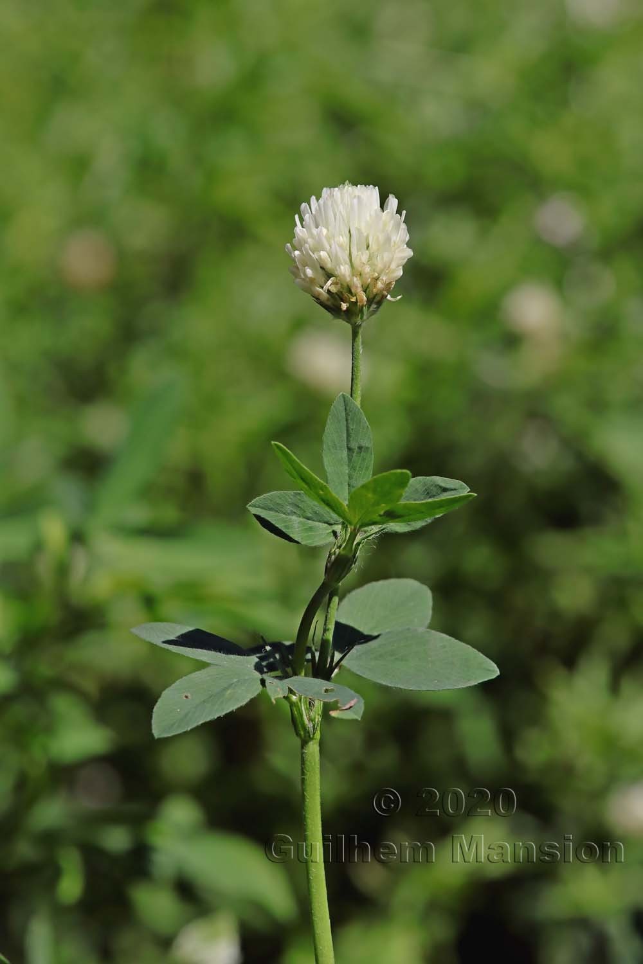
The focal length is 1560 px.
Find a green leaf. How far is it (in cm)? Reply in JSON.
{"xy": [420, 660], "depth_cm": 22.6}
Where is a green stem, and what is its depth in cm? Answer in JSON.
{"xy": [328, 634], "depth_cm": 22.2}
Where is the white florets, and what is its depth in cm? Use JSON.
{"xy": [349, 250], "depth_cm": 22.7}
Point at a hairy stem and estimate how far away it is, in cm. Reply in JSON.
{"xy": [307, 628], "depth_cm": 21.4}
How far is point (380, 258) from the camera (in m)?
0.227
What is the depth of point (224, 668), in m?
0.227
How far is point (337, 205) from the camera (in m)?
0.229
